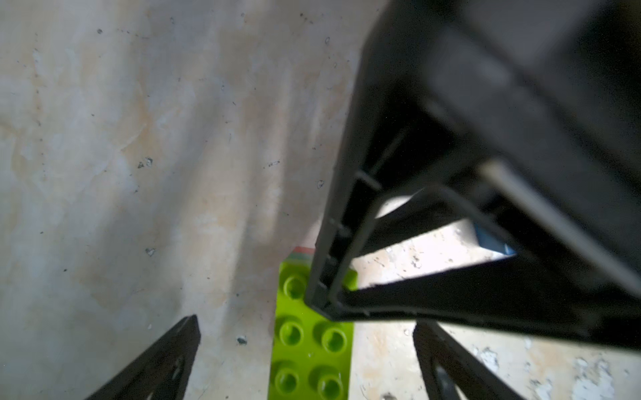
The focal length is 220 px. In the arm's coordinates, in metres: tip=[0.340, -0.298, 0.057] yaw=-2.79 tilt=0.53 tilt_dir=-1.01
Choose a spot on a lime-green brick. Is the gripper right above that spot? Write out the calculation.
Lime-green brick: pixel (308, 363)
Going straight down, the gripper lands at: (318, 292)
Offset right in the picture ≈ 0.000 m
Offset up in the picture ≈ -0.011 m
Picture right, in the arm's axes = (cos(yaw), sin(yaw)) = (cos(-2.79), sin(-2.79)) = (-0.939, -0.344)
Picture up, in the arm's axes = (-sin(yaw), cos(yaw)) = (0.344, -0.939)
Move = offset right · picture right + offset up · picture up = 0.000 · (-0.939, -0.344) + (-0.011) · (0.344, -0.939) = (-0.004, 0.010) m
Target = tip + move = (0.340, -0.298) + (-0.004, 0.010) = (0.336, -0.288) m
Length of the move = √((-0.004)² + 0.010²) = 0.011 m
Lined up (within 0.02 m)? 0.011 < 0.02, so yes
